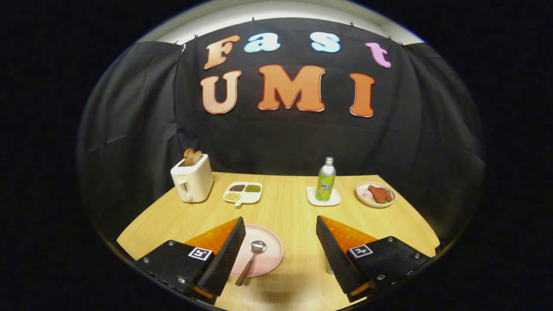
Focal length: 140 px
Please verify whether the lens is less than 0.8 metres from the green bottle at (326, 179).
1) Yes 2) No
1)
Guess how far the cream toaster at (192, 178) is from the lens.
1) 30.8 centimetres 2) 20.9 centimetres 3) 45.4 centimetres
3)
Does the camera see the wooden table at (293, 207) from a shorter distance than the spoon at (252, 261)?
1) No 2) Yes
1)
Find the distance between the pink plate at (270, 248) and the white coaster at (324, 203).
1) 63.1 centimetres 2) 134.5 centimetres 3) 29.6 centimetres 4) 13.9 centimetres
3)
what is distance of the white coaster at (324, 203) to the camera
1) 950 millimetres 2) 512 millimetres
2)
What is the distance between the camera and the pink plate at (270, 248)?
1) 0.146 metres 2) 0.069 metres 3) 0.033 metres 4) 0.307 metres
4)
